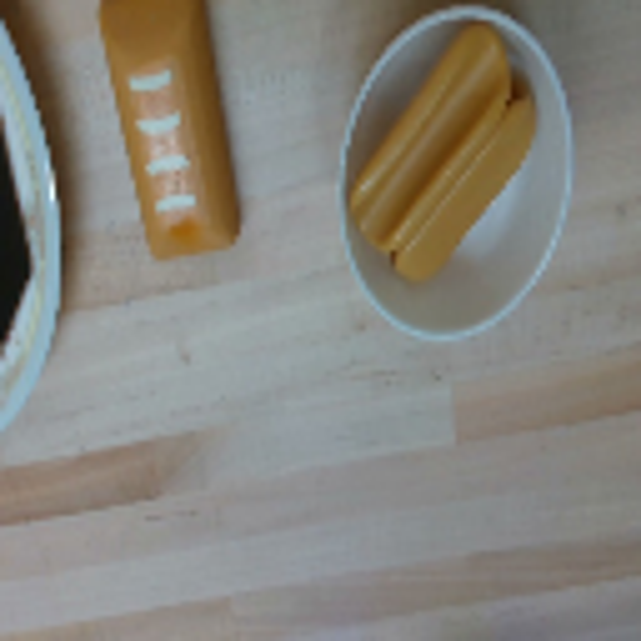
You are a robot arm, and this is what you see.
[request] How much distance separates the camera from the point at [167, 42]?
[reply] 27.5 centimeters
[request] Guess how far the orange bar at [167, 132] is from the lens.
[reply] 28.6 centimeters
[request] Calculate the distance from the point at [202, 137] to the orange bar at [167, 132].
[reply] 1.6 centimeters
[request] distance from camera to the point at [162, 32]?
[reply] 27.5 centimeters
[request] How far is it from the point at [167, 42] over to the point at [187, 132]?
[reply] 3.0 centimeters
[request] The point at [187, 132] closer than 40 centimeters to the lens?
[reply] yes
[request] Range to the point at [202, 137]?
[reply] 29.0 centimeters
